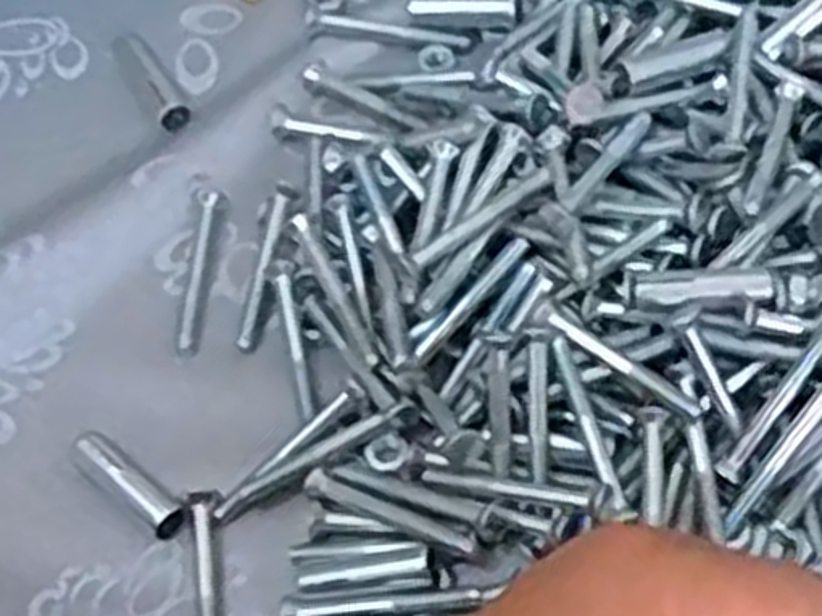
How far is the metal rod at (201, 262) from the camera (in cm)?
40.8
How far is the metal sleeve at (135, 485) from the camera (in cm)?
37.3
